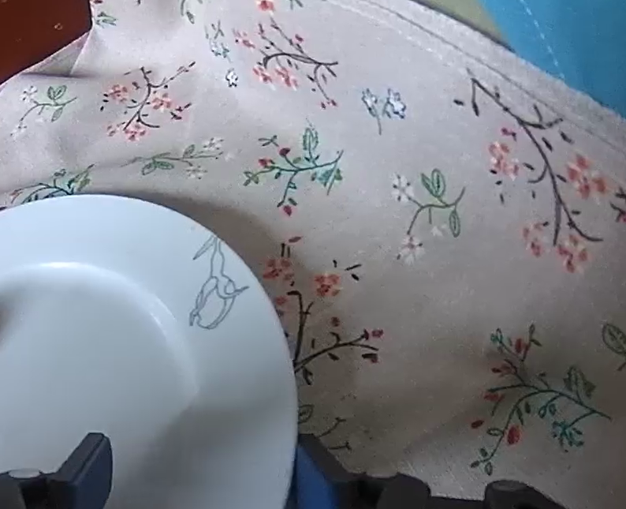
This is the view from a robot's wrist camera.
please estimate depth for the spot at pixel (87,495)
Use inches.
The depth is 3.9 in.

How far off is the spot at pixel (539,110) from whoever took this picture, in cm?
Close to 12.8 cm.

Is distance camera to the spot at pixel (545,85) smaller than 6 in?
Yes.

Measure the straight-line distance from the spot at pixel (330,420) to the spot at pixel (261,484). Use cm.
3.1 cm or so.

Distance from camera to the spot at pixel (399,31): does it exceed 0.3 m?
No.

